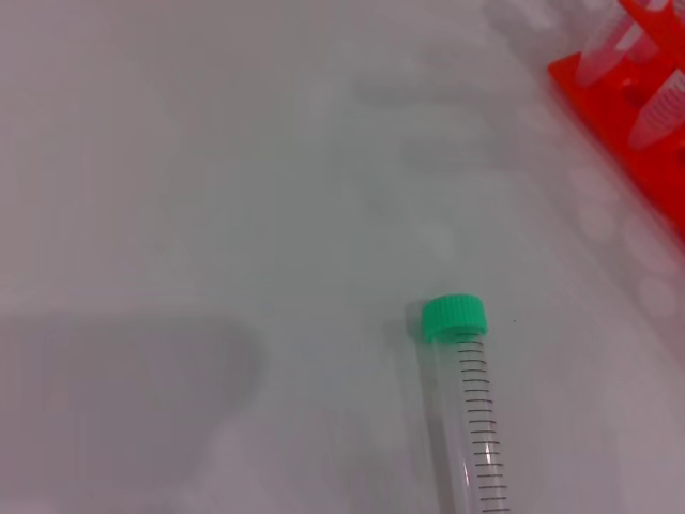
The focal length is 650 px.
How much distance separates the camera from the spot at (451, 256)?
24.7 cm.

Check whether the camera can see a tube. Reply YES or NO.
YES.

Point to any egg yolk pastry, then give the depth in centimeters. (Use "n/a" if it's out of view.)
n/a

